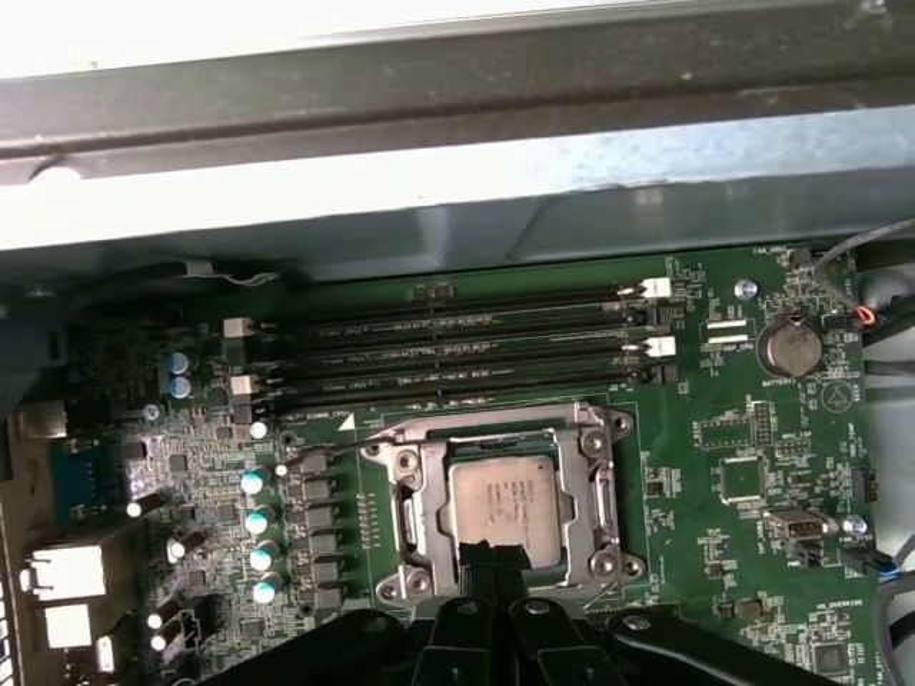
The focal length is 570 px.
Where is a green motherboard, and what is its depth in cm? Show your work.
Location: (709, 365)
Endpoints: (118, 477), (868, 464)
Size in pixels = √((868 - 118)² + (477 - 464)²) = 750 px
True size ≈ 28.9 cm
Depth = focal length · true size / size in pixels = 570 · 28.9 / 750 = 22.0 cm
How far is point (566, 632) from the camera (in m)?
0.102
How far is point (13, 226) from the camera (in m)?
0.064
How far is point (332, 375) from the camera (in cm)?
21.3
